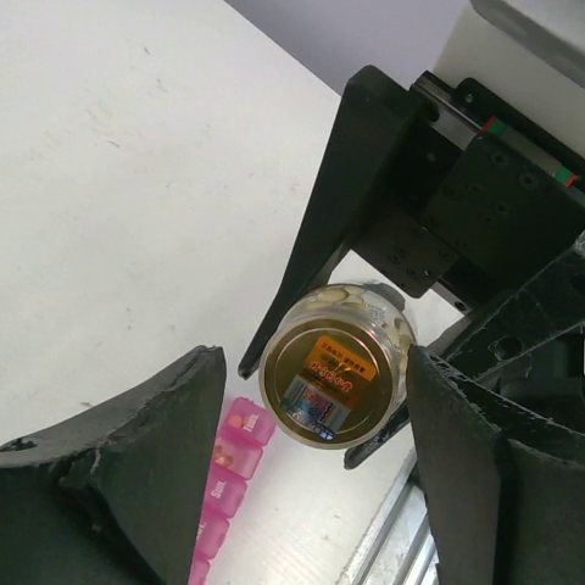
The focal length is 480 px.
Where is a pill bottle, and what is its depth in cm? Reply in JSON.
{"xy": [332, 371], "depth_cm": 13.3}
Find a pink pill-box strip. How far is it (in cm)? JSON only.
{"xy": [245, 433], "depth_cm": 37.0}
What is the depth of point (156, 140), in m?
0.494
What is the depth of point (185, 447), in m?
0.103
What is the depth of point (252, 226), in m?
0.488
